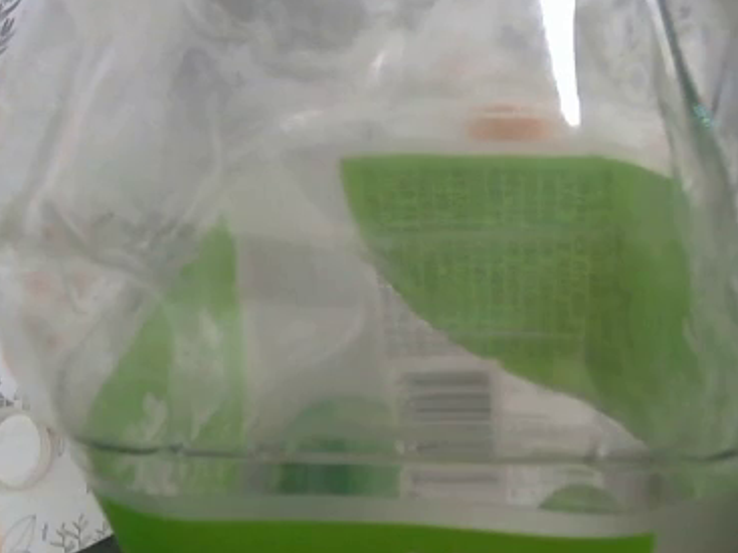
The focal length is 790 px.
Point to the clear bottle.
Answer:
(415, 256)

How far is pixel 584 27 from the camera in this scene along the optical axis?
0.325 metres

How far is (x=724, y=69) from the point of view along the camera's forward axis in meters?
0.339

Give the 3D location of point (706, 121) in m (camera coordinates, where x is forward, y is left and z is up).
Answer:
(0.329, -0.145, 0.067)

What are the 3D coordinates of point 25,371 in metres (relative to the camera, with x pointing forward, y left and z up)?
(0.406, 0.168, -0.047)

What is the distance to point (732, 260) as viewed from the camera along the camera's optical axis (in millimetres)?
315

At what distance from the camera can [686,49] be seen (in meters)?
0.340

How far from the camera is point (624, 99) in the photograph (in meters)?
0.315

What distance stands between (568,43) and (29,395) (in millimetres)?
304

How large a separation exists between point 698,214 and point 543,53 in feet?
0.297

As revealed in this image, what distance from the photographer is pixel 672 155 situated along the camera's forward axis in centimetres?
31.3

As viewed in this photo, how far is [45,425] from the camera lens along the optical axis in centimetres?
40.4

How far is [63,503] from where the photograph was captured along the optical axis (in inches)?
15.40
